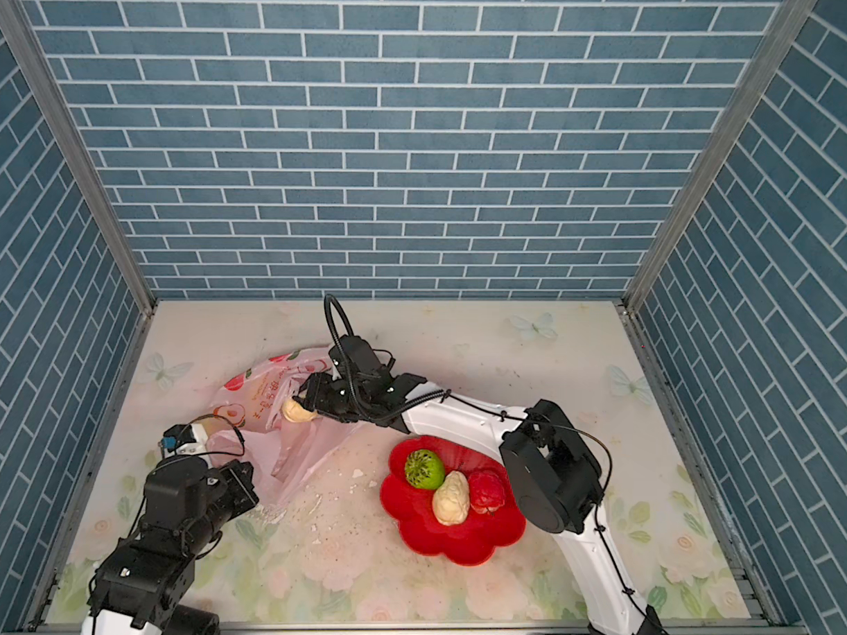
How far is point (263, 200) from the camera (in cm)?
105.7
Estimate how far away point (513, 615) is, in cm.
80.1
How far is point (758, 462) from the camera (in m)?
0.878
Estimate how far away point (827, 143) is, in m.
0.744
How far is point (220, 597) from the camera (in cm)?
81.8
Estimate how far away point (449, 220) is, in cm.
109.3
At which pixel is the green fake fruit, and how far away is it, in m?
(425, 470), 0.878 m
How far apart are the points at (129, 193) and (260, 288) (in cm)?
34.8
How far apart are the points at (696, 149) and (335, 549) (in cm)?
100.0
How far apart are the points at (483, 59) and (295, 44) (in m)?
0.311
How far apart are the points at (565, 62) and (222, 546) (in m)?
1.001
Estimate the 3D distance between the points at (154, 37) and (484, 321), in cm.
85.7
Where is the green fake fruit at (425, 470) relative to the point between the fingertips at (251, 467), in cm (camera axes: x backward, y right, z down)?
-9.9, 27.5, 2.8
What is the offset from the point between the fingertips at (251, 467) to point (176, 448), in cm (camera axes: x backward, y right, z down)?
11.4, -7.2, -5.1
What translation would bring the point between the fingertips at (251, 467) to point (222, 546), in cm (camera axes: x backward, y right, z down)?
-8.9, -7.0, 15.6
